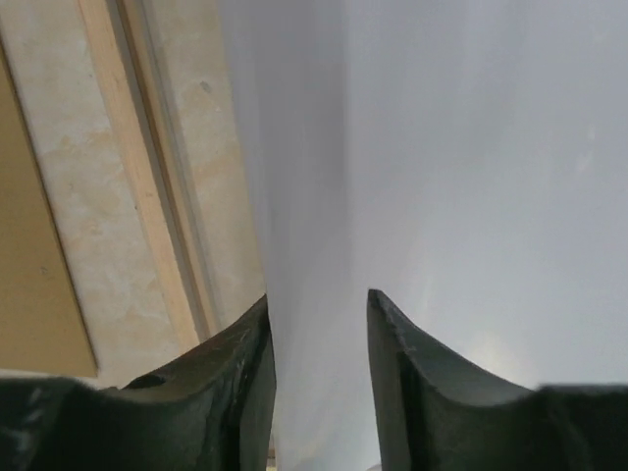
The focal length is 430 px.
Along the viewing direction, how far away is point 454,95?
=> About 18.9 centimetres.
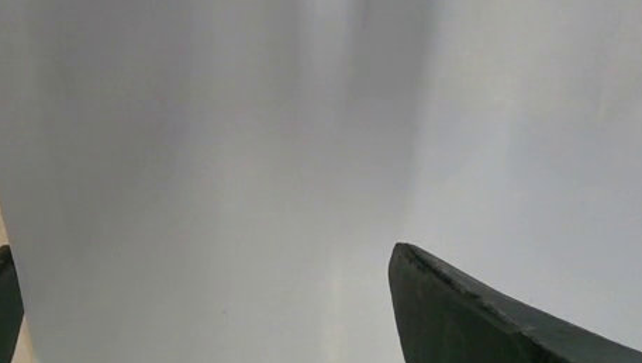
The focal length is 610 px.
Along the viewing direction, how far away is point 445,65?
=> About 19.6 centimetres.
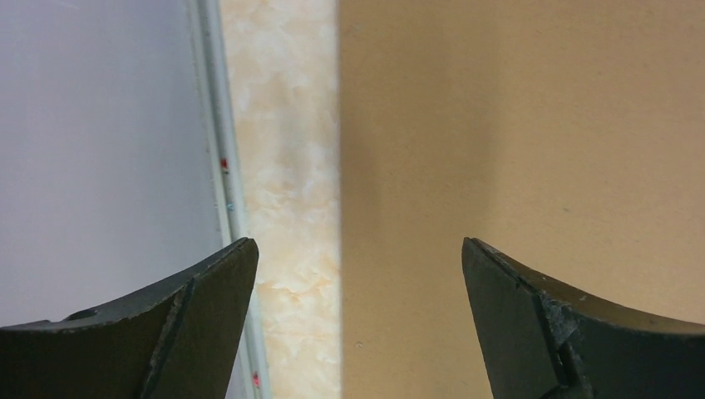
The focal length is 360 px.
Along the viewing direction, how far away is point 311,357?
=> About 29.7 centimetres.
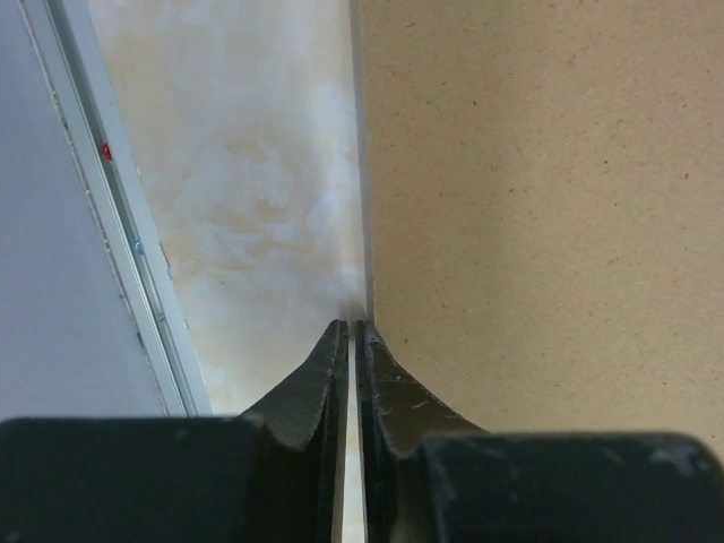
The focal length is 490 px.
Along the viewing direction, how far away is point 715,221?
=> About 11.9 centimetres.
